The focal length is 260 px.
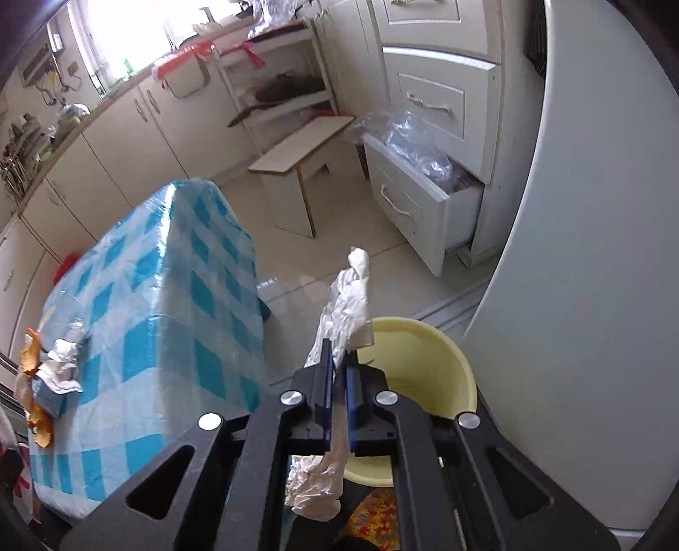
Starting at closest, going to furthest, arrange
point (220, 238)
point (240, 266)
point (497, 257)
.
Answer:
1. point (220, 238)
2. point (240, 266)
3. point (497, 257)

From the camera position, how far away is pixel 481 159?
14.05 inches

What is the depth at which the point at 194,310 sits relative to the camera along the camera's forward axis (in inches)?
10.54

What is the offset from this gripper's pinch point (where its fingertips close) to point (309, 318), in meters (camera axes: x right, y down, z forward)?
(-0.077, 0.051, 0.534)

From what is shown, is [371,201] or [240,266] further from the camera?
[371,201]

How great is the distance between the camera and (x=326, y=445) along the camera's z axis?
0.060 meters

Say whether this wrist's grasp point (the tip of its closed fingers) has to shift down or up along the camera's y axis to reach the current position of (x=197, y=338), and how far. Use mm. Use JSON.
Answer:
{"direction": "down", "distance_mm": 22}

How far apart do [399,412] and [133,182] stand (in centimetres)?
146.6

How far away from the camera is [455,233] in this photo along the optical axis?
48.5 cm

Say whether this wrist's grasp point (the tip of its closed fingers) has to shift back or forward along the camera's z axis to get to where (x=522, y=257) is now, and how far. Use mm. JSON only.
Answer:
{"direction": "forward", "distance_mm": 69}

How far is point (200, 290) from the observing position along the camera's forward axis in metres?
0.311

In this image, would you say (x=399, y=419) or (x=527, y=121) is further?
(x=527, y=121)

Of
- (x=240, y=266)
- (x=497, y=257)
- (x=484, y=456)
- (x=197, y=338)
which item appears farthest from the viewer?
(x=497, y=257)

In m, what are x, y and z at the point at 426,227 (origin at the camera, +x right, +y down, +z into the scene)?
(0.172, -0.112, 0.491)

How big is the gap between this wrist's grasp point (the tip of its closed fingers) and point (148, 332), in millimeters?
182

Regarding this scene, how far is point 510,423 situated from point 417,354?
0.209 m

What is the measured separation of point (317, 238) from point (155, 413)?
72.1 cm

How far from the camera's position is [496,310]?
273 millimetres

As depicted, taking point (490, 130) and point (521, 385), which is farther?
point (490, 130)

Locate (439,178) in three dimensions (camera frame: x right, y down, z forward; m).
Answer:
(0.181, -0.192, 0.421)

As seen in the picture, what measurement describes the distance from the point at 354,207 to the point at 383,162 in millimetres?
333

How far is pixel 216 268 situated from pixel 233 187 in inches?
36.19

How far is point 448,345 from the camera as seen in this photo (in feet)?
0.986

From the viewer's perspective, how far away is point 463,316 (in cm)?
58.0

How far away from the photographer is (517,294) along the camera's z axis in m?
0.225

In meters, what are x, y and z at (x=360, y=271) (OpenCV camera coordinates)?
(0.010, -0.006, 0.122)

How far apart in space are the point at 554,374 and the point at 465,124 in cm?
39.4
